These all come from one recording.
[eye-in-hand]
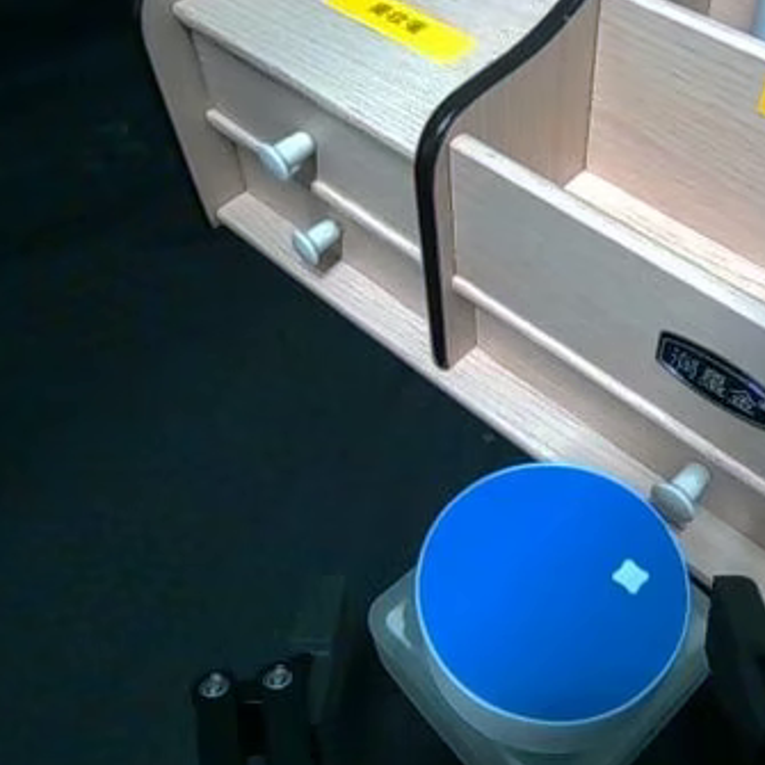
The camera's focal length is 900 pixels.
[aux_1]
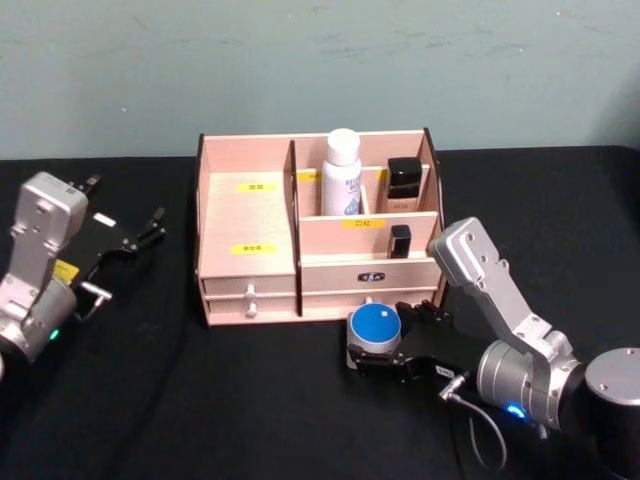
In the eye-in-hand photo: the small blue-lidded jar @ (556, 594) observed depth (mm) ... 175
